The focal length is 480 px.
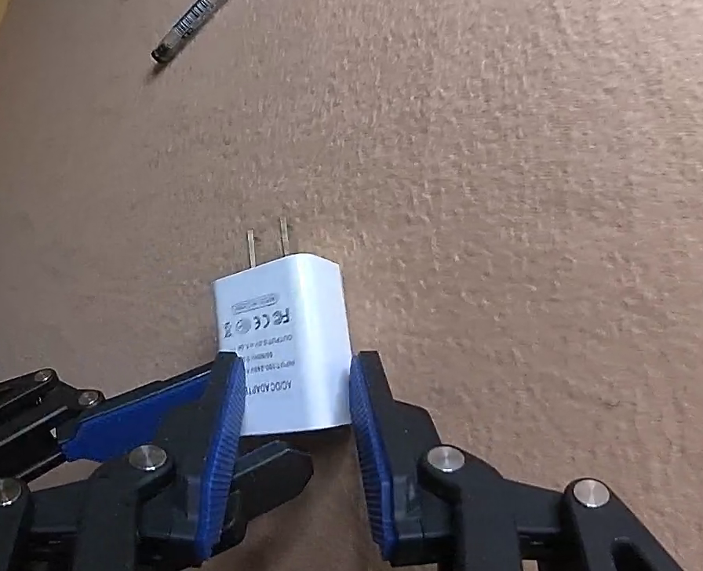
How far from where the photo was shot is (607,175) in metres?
0.109

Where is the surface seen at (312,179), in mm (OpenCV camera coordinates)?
(-12, -34, 152)

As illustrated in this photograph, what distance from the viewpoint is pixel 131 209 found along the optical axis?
0.651 ft

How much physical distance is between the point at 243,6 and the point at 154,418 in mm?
165

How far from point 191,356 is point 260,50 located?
0.395 feet

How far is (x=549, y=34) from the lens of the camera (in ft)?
0.383

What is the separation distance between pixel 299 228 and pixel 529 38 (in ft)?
0.305

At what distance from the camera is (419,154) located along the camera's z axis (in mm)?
135

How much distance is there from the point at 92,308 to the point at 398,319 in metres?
0.155

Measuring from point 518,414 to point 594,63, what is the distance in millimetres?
95

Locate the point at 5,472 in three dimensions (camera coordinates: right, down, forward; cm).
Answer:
(-10.1, 6.0, 11.0)

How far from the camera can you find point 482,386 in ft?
0.398

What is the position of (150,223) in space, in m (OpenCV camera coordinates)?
(-0.085, -0.025, 0.191)

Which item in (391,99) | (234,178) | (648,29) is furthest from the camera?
(234,178)

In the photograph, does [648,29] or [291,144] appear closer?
[648,29]

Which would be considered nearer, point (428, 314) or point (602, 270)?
point (602, 270)

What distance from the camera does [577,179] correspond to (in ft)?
0.370

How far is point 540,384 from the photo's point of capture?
0.114 metres

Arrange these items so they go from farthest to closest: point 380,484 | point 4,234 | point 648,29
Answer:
1. point 4,234
2. point 648,29
3. point 380,484

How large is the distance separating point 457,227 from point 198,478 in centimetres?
9.0

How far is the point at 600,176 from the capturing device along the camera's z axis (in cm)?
11.0

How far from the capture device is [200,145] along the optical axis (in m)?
0.179

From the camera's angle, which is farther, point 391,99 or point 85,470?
point 85,470
